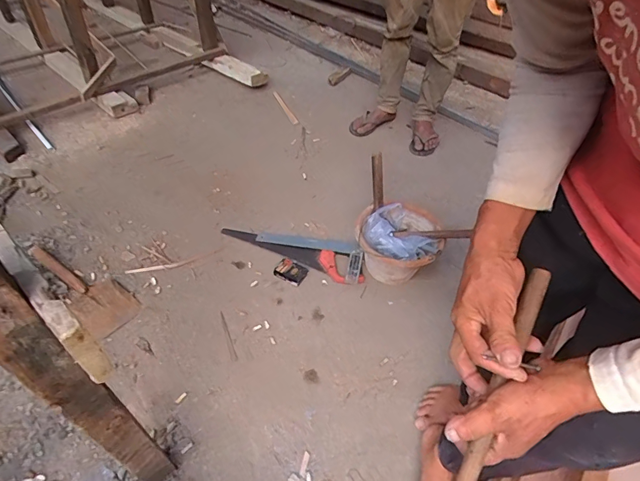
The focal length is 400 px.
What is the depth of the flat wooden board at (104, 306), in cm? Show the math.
Endpoints: (83, 325), (128, 290)
Physical size ≈ 15.7 cm
Size in the image = sqrt((128 - 83)^2 + (325 - 290)^2) = 57 px
Depth = focal length * physical size / size in the image = 400 * 15.7 / 57 = 110.2 cm
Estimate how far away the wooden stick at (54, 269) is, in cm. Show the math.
Endpoints: (31, 247), (86, 292)
Physical size ≈ 20.7 cm
Size in the image = sqrt((86 - 31)^2 + (292 - 247)^2) = 71 px
Depth = focal length * physical size / size in the image = 400 * 20.7 / 71 = 116.6 cm
